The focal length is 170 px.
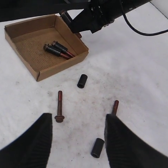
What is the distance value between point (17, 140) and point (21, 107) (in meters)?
0.289

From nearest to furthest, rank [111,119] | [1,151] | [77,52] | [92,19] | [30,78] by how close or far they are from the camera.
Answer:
[1,151], [111,119], [92,19], [30,78], [77,52]

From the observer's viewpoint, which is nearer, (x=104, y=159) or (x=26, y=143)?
(x=26, y=143)

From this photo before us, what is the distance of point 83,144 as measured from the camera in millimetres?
356

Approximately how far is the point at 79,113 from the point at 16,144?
12.42 inches

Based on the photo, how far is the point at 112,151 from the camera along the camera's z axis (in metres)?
0.102

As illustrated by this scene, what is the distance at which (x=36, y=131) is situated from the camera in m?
0.089

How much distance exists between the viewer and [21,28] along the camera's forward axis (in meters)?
0.433

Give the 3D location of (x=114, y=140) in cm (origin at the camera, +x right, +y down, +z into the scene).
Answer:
(1.7, 3.1, 9.9)

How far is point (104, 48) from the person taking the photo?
1.755ft

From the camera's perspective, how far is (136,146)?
0.080 m

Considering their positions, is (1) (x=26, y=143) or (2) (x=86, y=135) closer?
(1) (x=26, y=143)

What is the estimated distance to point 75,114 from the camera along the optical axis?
1.263 feet

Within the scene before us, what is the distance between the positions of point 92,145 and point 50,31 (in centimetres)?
32.9

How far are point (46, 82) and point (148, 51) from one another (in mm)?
383

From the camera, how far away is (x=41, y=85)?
15.50 inches

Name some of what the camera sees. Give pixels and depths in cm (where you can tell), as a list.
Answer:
- thin black cable (153, 34)
- smooth black cylindrical sleeve (66, 16): 37.7 cm

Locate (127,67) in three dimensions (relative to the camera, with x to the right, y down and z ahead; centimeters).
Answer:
(12.9, -4.9, 52.3)
